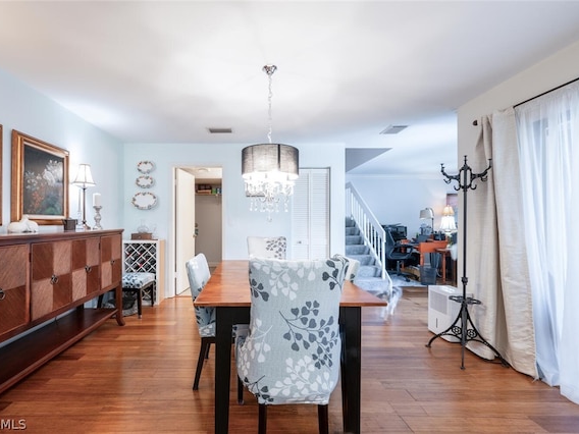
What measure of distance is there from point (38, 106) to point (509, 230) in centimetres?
427

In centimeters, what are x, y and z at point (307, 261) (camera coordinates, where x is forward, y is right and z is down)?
(145, 8, 21)

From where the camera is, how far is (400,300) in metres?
4.53

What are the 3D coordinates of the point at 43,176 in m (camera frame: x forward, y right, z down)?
(2.79, -2.35, -0.38)

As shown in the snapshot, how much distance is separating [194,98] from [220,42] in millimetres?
1004

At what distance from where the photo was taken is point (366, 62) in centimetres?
225

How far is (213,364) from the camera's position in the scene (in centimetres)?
250

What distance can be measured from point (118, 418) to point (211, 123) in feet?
9.82

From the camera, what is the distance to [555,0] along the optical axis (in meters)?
1.66

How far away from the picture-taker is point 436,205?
882cm

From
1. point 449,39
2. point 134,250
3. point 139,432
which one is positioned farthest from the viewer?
point 134,250

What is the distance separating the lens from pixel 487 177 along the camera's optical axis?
274cm

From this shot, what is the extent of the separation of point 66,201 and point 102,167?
91cm

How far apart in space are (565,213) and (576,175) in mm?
283

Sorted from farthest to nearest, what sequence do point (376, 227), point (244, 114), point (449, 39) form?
point (376, 227)
point (244, 114)
point (449, 39)

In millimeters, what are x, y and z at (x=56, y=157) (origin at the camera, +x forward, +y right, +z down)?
(2983, -2374, -608)

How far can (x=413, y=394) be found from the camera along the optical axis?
2109 mm

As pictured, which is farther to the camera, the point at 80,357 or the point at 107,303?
the point at 107,303

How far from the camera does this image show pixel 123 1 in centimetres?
158

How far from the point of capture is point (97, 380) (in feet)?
7.22

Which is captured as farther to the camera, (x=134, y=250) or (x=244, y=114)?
(x=134, y=250)

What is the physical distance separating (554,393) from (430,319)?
1.18 metres

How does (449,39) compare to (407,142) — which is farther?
(407,142)
